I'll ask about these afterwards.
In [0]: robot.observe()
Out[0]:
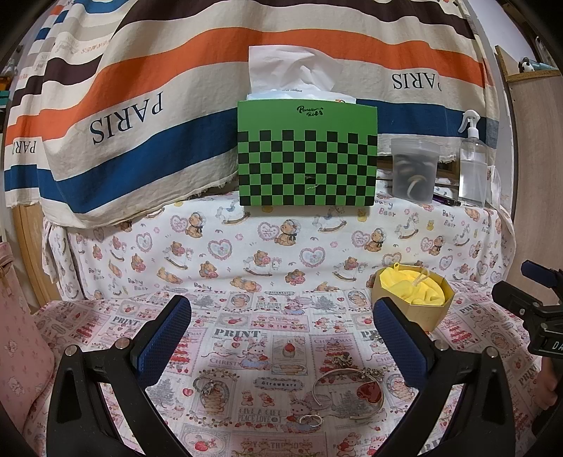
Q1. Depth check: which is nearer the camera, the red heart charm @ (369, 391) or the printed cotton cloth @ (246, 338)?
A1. The red heart charm

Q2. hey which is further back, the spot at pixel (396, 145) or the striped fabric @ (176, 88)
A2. The spot at pixel (396, 145)

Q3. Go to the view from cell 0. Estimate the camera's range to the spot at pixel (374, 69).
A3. ~28.1 centimeters

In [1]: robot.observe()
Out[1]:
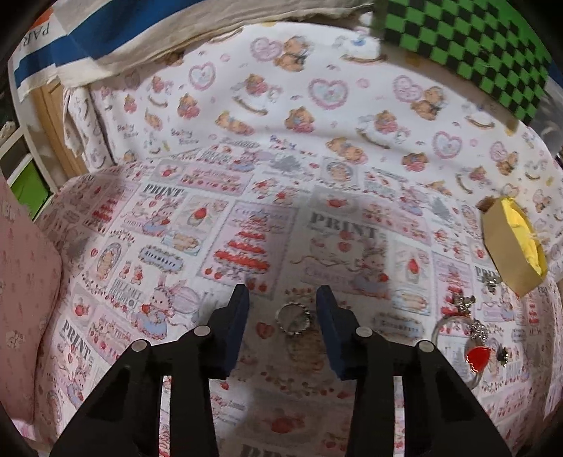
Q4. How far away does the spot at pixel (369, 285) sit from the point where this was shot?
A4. ~13.1 centimeters

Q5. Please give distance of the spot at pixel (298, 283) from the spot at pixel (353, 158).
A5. ~15.7 centimeters

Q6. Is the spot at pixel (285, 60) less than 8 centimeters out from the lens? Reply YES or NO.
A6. NO

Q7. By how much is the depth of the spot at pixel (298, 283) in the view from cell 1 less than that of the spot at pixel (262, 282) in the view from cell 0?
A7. 18.7 centimeters

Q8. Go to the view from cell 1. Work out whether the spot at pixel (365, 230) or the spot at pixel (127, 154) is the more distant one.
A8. The spot at pixel (127, 154)

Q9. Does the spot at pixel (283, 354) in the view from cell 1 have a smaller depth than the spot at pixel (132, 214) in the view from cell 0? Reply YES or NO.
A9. YES

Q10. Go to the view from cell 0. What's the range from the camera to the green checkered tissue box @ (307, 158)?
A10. ~24.1 centimeters

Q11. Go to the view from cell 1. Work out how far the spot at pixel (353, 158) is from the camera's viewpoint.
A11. ~21.6 centimeters

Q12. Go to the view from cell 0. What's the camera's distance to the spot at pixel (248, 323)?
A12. ~24.9 centimeters

